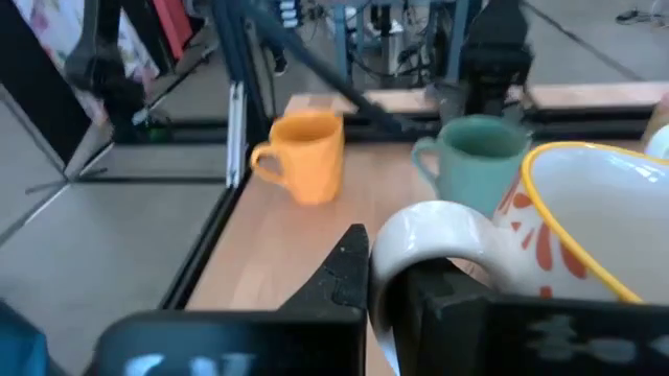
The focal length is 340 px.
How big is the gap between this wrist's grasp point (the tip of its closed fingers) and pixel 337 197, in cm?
34.5

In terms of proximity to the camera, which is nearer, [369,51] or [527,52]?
[527,52]

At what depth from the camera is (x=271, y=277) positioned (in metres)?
0.366

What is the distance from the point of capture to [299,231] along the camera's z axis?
415 mm

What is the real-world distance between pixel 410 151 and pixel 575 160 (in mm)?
417

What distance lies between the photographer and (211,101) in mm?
2821

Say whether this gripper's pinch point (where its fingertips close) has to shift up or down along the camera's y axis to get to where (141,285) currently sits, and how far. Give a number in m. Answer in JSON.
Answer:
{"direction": "down", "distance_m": 0.391}

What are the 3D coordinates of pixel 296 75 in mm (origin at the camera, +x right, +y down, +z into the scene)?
(-347, -999, 3040)

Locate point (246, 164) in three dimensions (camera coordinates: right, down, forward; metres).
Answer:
(-0.139, -0.037, 0.533)

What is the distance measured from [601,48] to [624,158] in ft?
11.579

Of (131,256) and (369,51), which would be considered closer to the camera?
(131,256)

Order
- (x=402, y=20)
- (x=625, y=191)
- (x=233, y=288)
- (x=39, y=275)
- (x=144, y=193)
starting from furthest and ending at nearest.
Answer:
(x=402, y=20) > (x=144, y=193) > (x=39, y=275) > (x=233, y=288) > (x=625, y=191)

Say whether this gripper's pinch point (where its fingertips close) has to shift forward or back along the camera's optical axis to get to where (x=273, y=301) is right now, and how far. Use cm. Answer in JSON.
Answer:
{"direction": "forward", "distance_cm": 23.3}

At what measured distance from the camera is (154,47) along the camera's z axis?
3.260 m

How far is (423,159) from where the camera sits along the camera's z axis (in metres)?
0.500

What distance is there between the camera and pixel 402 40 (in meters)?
2.966

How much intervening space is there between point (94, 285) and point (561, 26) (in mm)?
4162

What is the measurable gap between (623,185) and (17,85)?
2745 millimetres

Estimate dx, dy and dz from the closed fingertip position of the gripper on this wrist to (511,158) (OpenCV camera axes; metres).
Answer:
(0.160, -0.047, 0.219)

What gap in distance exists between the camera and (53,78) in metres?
2.232

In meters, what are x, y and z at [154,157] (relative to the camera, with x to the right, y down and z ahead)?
(-1.181, -0.201, 2.218)

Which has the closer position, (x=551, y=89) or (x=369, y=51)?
(x=551, y=89)

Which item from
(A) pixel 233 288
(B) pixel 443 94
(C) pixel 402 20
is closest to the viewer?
(A) pixel 233 288

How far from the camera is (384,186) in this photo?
0.464 m

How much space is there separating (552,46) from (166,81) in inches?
136.93

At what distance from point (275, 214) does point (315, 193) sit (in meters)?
0.059

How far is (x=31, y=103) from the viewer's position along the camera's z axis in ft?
6.672
